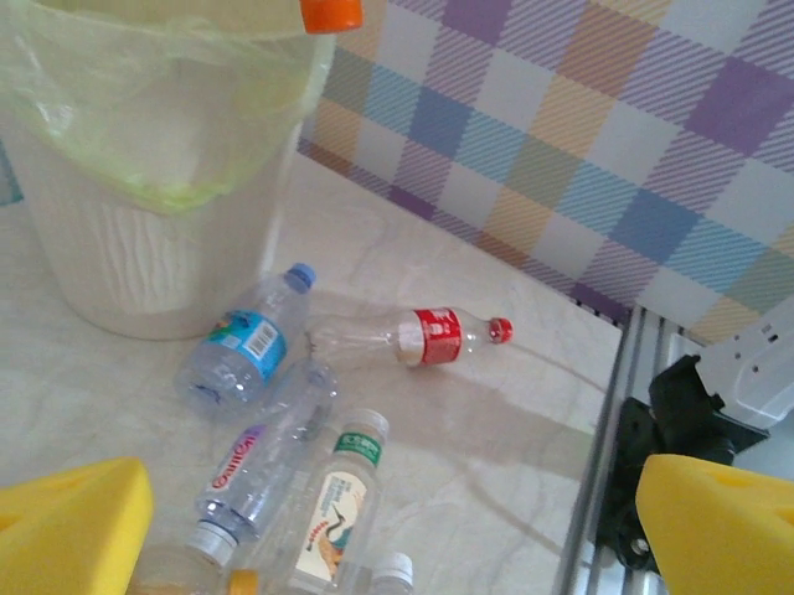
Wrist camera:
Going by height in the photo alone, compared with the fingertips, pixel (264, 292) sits higher.
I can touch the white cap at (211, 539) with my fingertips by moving 12.2 centimeters left, 22.0 centimeters down and 15.7 centimeters forward.
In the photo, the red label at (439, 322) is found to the right of the gripper.
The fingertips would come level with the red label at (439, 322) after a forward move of 38.3 centimeters.
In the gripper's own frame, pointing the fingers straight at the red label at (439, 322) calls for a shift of 5.3 centimeters right and 17.5 centimeters down.
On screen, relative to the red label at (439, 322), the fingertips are lower.
